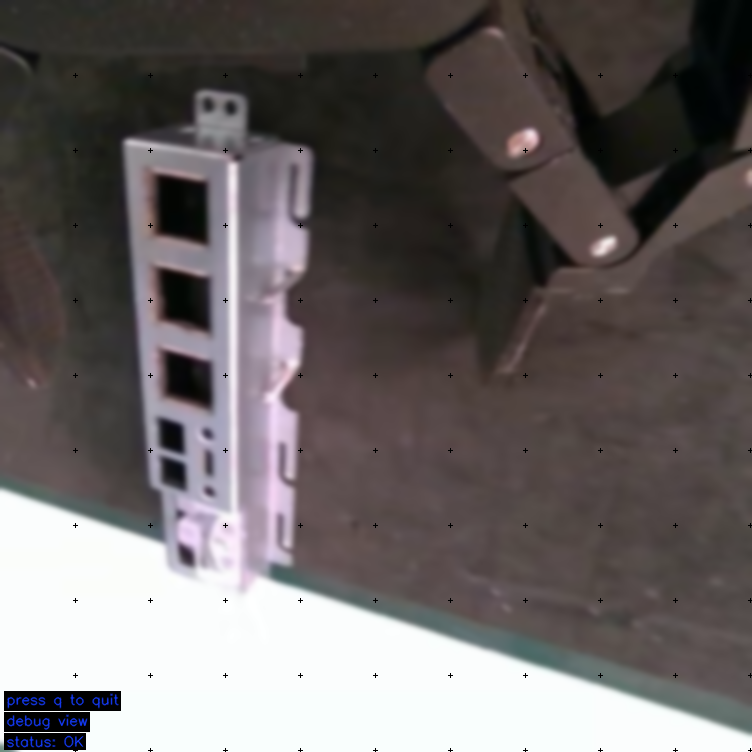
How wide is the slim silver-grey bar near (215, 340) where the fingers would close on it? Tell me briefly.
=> Just about 41 millimeters.
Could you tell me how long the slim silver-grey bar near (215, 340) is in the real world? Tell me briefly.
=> It's 132 millimeters long.
